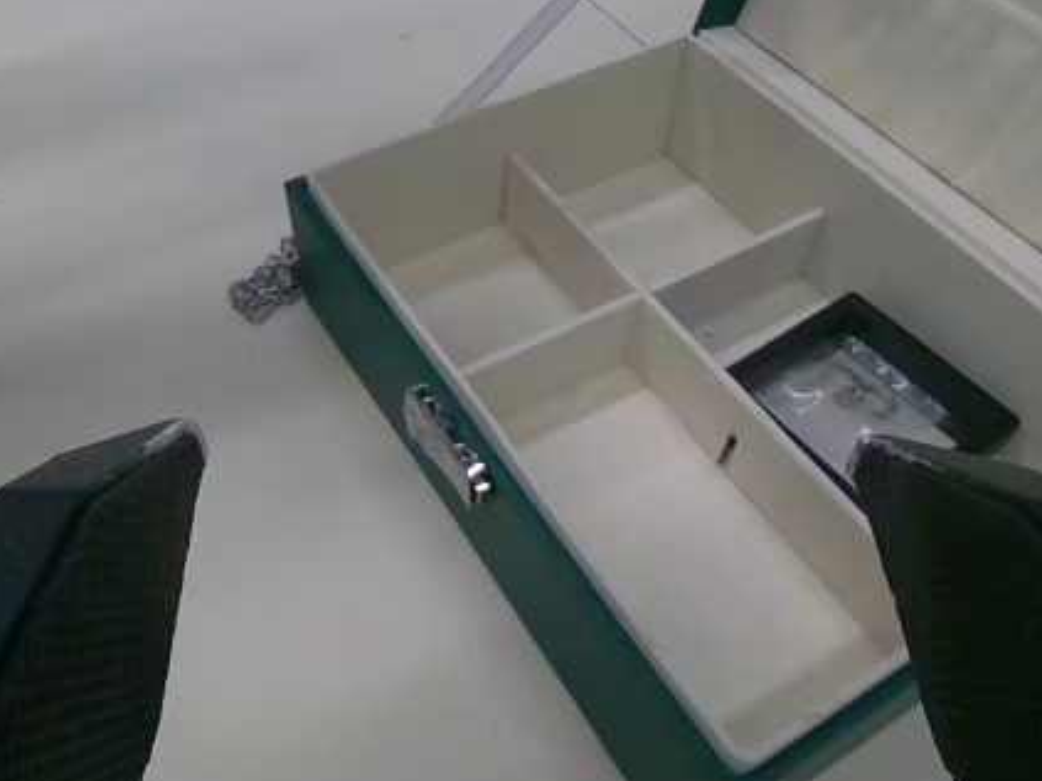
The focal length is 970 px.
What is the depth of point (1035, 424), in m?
0.279
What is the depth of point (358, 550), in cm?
29.1
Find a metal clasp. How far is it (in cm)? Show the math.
Position in the image: (434, 432)
Endpoints: (407, 395), (484, 500)
Size in the image = sqrt((484 - 407)^2 + (500 - 395)^2) = 130 px
Physical size: about 3.6 cm
Distance from the camera = focal length * physical size / size in the image = 970 * 3.6 / 130 = 26.9 cm
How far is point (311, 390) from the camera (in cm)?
33.0
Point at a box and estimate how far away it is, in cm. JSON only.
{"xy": [543, 274], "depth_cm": 34.9}
